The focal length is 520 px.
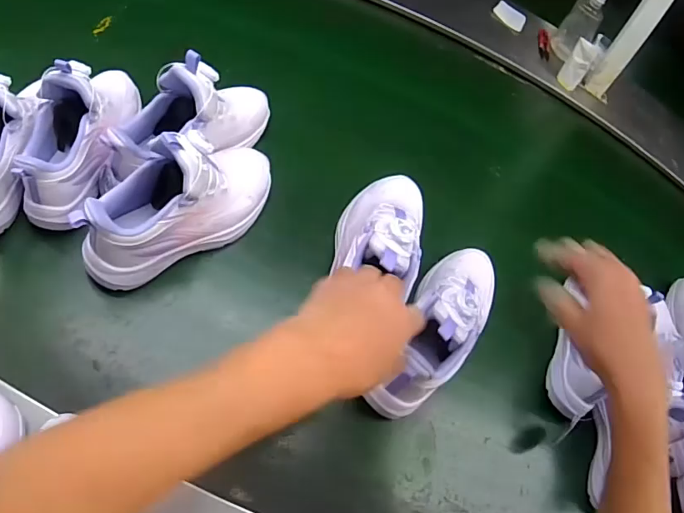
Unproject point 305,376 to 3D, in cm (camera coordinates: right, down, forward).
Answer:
(-1.8, 6.4, 27.0)

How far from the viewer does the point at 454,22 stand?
872 millimetres

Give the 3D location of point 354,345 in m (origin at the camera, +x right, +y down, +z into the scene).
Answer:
(0.008, 0.050, 0.293)

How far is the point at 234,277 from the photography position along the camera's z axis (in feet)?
1.810

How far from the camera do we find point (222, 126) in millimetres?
522

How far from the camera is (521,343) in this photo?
62.6 centimetres

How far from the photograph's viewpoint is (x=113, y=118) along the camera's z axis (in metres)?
0.501

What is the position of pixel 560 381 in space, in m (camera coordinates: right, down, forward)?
(0.275, 0.144, 0.576)

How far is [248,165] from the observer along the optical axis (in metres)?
0.535

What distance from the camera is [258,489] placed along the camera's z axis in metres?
0.443

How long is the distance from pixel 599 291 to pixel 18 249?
550 millimetres

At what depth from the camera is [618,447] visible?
29.4cm

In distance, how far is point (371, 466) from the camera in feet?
1.614
